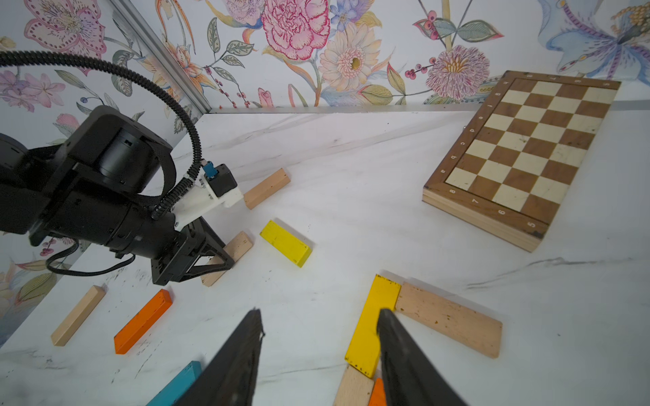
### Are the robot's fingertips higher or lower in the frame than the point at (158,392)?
The robot's fingertips are higher in the frame.

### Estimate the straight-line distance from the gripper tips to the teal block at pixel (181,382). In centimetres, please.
My estimate: 29.3 centimetres.

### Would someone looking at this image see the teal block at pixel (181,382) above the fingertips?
No.

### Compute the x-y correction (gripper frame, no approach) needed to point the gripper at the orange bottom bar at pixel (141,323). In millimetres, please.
It's 268 millimetres to the left and 228 millimetres down.

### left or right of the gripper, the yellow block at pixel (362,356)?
That's right.

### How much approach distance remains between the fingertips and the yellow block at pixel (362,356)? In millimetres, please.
Around 76 millimetres to go.

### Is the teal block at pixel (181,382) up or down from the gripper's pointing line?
For pointing at the teal block at pixel (181,382), the required vertical shift in the gripper's own frame is down.

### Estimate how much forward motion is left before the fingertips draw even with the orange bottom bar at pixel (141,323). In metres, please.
Still 0.161 metres.

